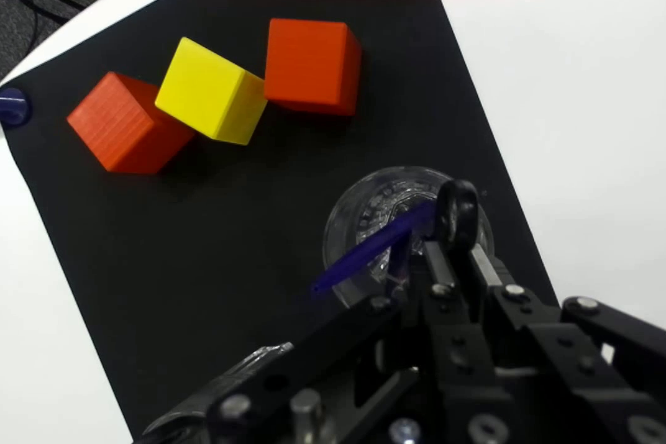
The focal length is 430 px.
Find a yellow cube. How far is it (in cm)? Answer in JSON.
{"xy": [211, 97], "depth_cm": 27.6}
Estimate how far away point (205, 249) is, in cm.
34.3
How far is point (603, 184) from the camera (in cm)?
28.8
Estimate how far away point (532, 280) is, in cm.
30.1
